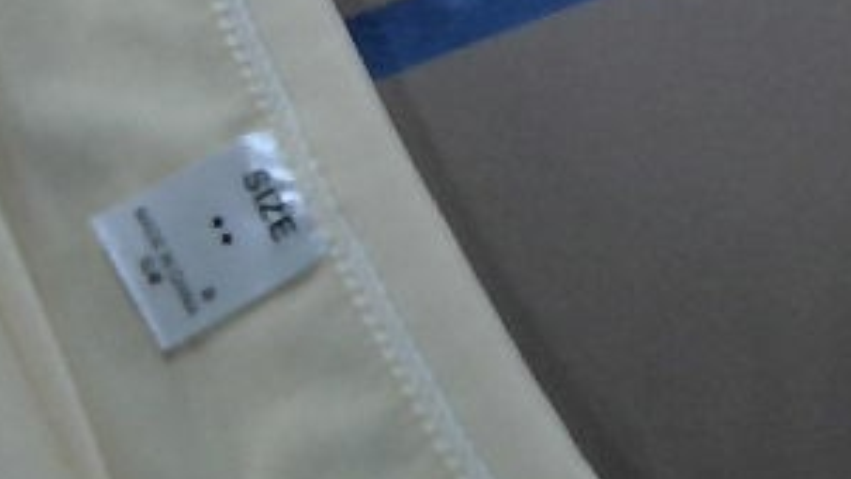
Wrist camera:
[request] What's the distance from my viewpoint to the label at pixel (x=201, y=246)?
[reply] approximately 17.8 cm
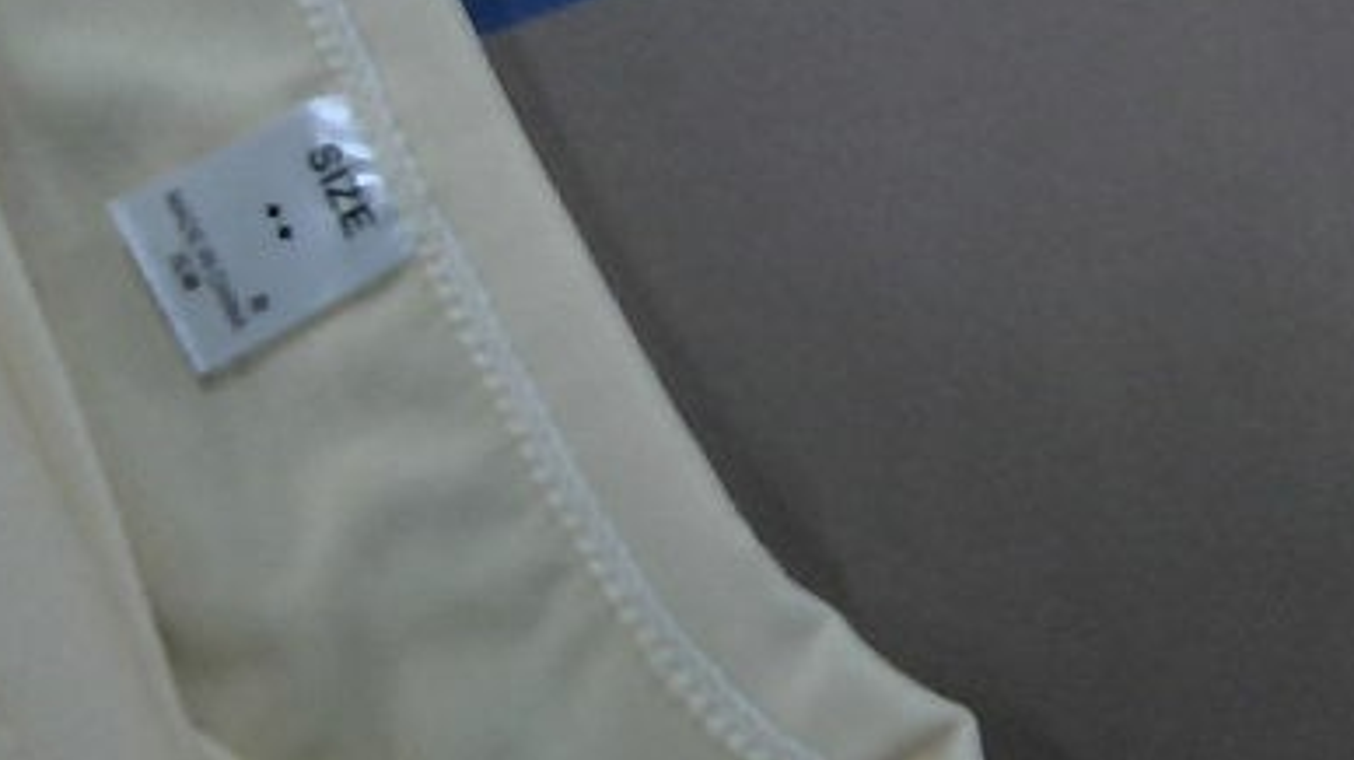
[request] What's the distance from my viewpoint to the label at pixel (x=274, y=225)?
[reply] approximately 17.1 cm
